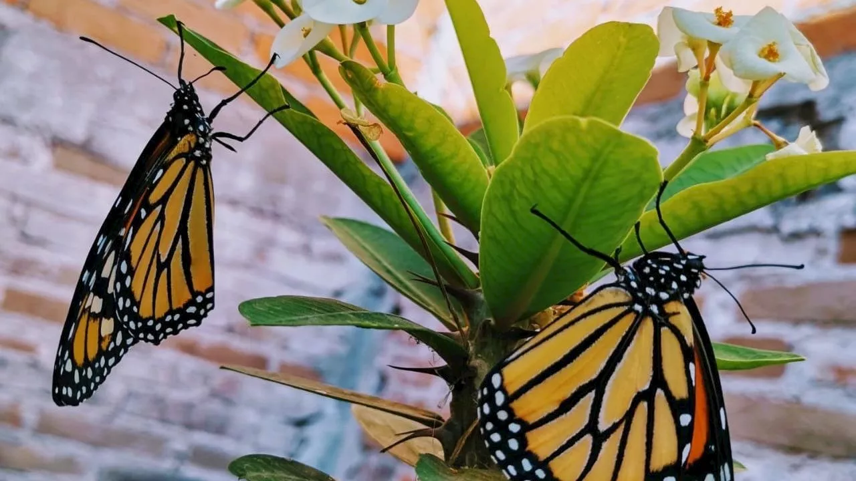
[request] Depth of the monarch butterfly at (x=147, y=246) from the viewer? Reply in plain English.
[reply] The monarch butterfly at (x=147, y=246) sits about 6 inches away.
